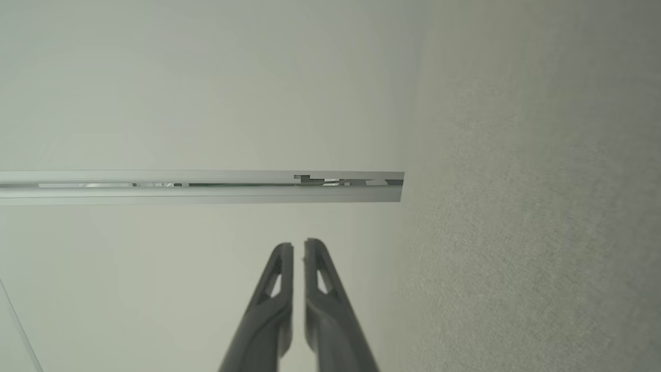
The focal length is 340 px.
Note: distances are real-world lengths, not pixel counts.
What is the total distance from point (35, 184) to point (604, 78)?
2.762ft

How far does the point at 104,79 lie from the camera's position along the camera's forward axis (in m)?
0.61

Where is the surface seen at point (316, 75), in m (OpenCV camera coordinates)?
(-0.028, -0.209, 0.656)

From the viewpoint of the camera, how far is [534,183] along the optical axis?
206mm

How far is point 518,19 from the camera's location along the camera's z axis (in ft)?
0.75

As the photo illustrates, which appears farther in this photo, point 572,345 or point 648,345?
point 572,345

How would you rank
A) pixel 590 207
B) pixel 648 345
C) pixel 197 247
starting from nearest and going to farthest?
pixel 648 345 → pixel 590 207 → pixel 197 247

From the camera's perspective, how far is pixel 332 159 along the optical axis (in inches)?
28.74

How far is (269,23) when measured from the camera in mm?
610

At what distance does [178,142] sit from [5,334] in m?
0.66

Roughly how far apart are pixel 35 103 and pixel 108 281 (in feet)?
1.32

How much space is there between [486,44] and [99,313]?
92.0 cm

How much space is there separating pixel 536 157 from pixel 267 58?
53.5 centimetres

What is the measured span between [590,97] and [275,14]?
55.3 centimetres

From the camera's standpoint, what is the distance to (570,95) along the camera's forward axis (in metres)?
0.18

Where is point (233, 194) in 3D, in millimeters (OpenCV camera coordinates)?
(-196, 18, 677)

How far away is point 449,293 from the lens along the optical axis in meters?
0.30

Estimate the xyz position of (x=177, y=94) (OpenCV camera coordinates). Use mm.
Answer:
(-295, -176, 637)

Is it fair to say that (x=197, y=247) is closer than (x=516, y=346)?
No

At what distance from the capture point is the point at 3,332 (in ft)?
2.40

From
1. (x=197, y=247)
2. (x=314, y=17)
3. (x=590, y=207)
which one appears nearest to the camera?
(x=590, y=207)

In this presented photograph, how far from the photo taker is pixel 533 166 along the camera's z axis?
208mm

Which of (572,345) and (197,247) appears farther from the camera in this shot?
(197,247)
